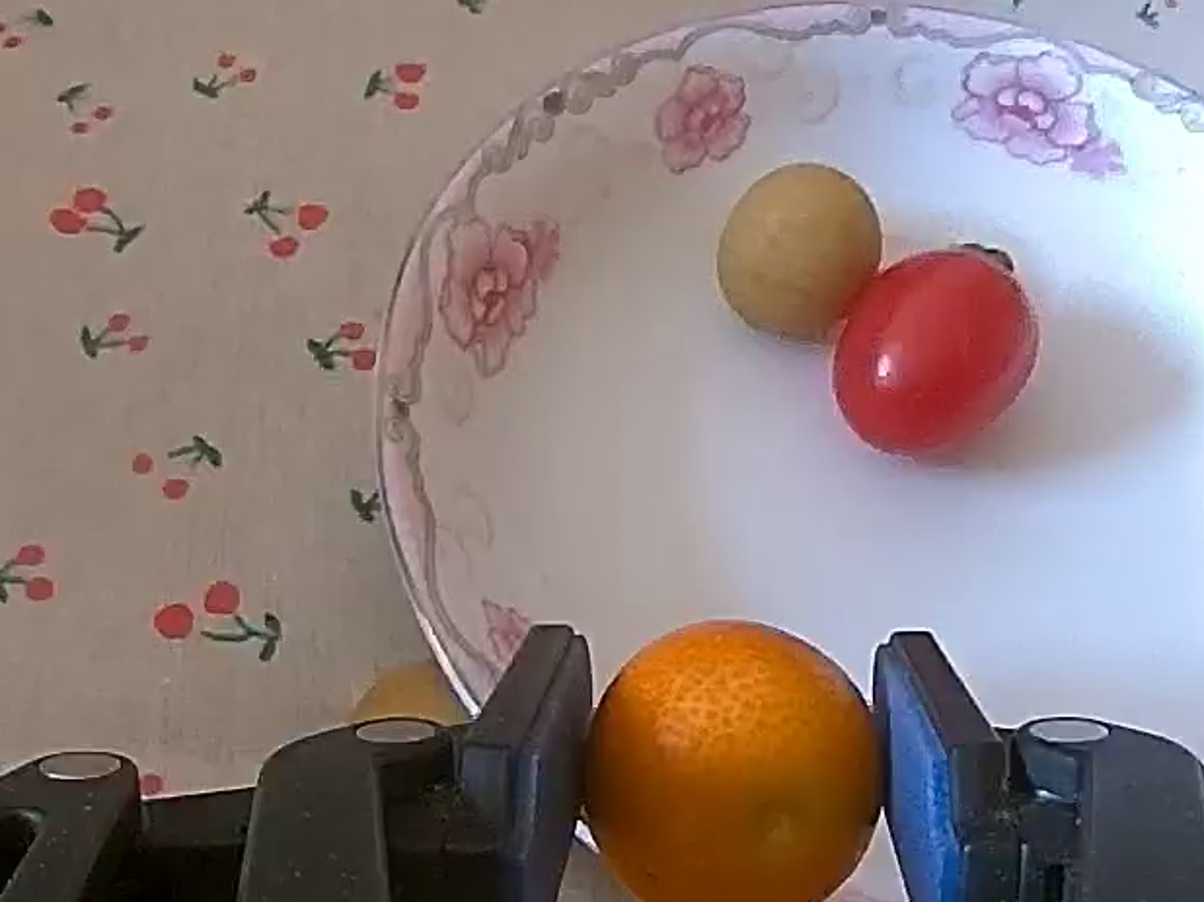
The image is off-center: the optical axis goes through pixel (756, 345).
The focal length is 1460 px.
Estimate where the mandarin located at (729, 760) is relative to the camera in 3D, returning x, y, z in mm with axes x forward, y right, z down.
[133, -1, 40]
